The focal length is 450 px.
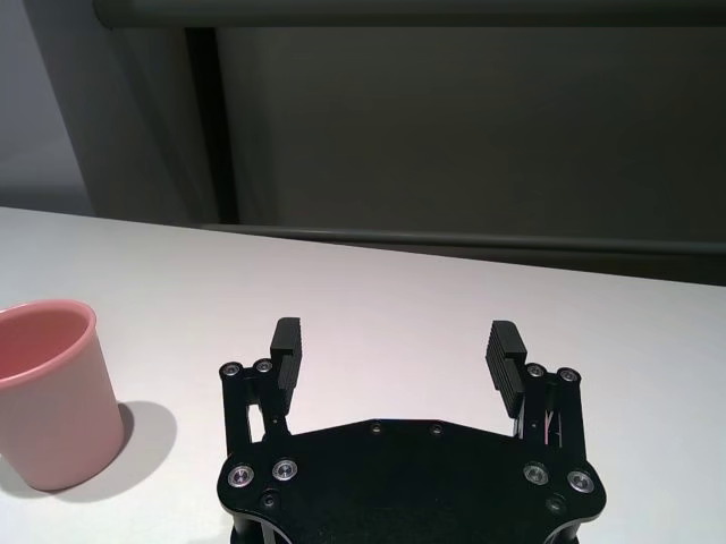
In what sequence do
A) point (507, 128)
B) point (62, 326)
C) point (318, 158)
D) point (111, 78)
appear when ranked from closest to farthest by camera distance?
point (62, 326), point (111, 78), point (507, 128), point (318, 158)

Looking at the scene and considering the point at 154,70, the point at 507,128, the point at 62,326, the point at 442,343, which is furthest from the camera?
the point at 507,128

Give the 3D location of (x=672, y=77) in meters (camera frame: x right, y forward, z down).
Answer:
(0.537, 0.775, -0.349)

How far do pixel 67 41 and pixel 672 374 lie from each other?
0.740 metres

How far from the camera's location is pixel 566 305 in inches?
15.09

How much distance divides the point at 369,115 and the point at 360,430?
32.27 inches

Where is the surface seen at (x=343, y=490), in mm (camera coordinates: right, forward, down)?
(-5, 102, 49)

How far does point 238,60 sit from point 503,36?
48.6cm

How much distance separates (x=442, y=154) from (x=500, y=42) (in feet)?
0.711

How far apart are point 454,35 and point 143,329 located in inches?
27.88

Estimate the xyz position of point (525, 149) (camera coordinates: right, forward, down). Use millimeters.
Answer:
(310, 862, -248)

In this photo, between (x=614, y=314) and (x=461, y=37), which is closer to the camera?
(x=614, y=314)

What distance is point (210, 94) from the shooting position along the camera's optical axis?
90.8cm

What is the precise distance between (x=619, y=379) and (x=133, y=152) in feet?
2.393

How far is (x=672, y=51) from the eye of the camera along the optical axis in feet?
2.484

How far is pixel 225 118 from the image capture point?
3.044ft

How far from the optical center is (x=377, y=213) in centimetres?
96.5

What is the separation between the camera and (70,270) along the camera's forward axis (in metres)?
0.441

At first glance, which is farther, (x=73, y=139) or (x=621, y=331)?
(x=73, y=139)

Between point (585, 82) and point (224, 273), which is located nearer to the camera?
point (224, 273)

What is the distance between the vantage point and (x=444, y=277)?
42.5 cm

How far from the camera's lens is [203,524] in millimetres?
221

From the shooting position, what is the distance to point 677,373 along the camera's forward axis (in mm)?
309
